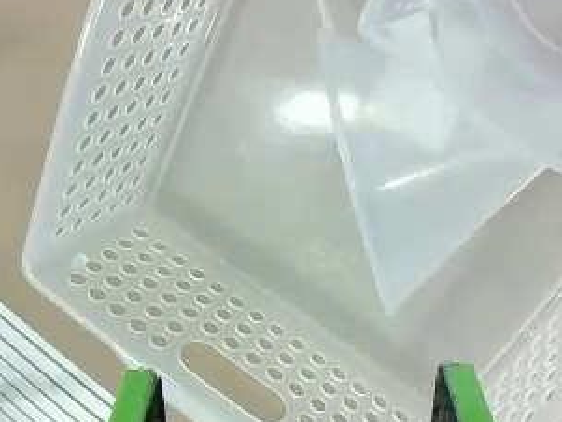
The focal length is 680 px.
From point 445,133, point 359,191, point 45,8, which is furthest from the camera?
point 45,8

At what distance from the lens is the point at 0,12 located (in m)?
0.34

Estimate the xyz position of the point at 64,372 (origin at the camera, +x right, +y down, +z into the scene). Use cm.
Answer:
(-22.0, 16.3, 65.1)

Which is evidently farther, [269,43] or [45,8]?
[45,8]

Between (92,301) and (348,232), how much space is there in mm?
117

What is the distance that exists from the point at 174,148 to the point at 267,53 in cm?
7.0

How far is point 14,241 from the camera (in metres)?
0.40

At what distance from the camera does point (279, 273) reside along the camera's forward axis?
12.74 inches

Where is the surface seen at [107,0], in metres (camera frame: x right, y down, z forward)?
(-0.059, -0.072, 0.219)

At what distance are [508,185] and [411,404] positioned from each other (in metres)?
0.12

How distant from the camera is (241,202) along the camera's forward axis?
12.55 inches

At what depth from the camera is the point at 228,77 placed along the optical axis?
0.30 meters

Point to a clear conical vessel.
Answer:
(415, 204)

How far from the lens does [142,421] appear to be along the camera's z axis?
12.5 centimetres

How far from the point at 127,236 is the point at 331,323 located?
109 mm

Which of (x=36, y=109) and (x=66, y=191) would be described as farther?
(x=36, y=109)

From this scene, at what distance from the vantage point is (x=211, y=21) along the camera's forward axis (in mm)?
285

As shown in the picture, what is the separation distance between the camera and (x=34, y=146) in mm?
365
